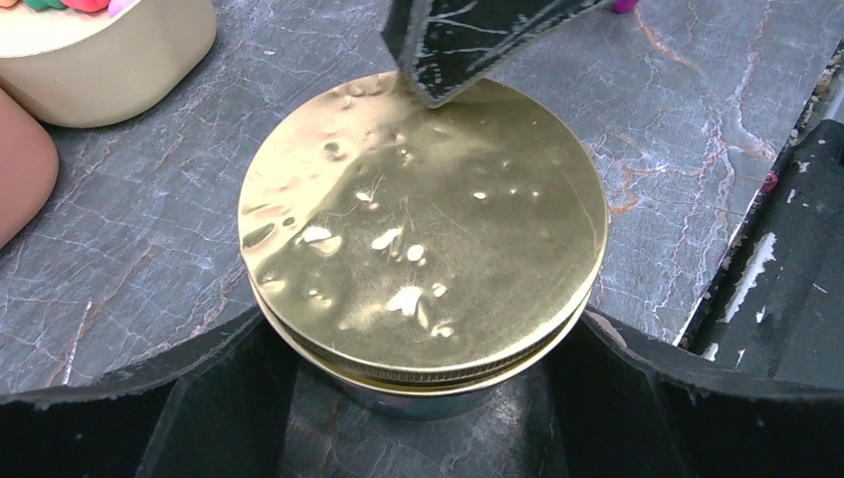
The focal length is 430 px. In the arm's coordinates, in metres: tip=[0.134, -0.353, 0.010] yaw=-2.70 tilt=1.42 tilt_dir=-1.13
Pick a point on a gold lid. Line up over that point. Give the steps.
Gold lid: pixel (423, 213)
Where the gripper would land: (423, 294)
Offset right in the picture ~ 0.001 m
Offset up in the picture ~ -0.009 m (measured in the arm's xy plane; from this camera angle, the point appears above the landing spot)
Picture right, in the arm's axes = (cos(yaw), sin(yaw)) = (cos(-2.70), sin(-2.70)) = (-0.904, -0.427)
Picture up, in the arm's axes = (-sin(yaw), cos(yaw)) = (0.427, -0.904)
Move = offset right * picture right + offset up * picture up = 0.001 * (-0.904, -0.427) + (-0.009) * (0.427, -0.904) = (-0.005, 0.008) m
Goal = tip + move = (0.134, -0.353) + (-0.005, 0.008) = (0.129, -0.345) m
Distance to move = sqrt((-0.005)**2 + 0.008**2) = 0.009 m
Lined up already (within 0.02 m)? 0.009 < 0.02, so yes
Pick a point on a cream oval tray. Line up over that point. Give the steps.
Cream oval tray: pixel (92, 65)
Where the gripper would land: (423, 294)
Offset right in the picture ~ -0.127 m
Offset up in the picture ~ 0.082 m
Picture right, in the arm's axes = (cos(yaw), sin(yaw)) = (cos(-2.70), sin(-2.70)) = (-0.904, -0.427)
Picture up, in the arm's axes = (-sin(yaw), cos(yaw)) = (0.427, -0.904)
Move = offset right * picture right + offset up * picture up = -0.127 * (-0.904, -0.427) + 0.082 * (0.427, -0.904) = (0.150, -0.020) m
Goal = tip + move = (0.134, -0.353) + (0.150, -0.020) = (0.284, -0.373) m
Distance to move = sqrt(0.150**2 + (-0.020)**2) = 0.151 m
Lined up already (within 0.02 m)? 0.151 >= 0.02, so no
